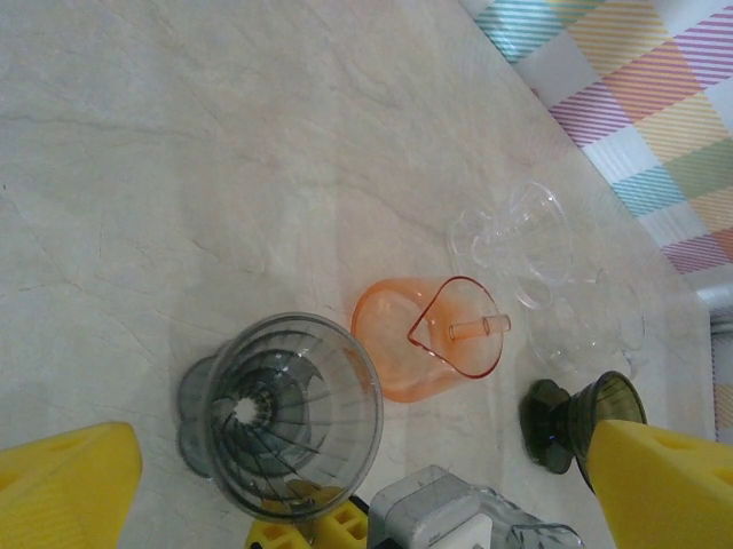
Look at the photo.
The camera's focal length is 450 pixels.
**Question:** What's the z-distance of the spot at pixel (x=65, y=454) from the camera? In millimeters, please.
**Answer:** Depth: 74 mm.

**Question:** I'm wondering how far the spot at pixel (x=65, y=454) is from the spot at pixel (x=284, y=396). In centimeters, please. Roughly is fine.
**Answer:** I get 22 cm.

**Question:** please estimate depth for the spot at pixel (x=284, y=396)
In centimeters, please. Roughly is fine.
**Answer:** Close to 29 cm.

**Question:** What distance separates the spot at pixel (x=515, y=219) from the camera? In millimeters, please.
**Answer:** I'd estimate 535 mm.

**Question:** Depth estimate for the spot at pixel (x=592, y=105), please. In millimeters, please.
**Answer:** 641 mm from the camera.

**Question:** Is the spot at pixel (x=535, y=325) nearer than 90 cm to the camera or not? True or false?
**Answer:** true

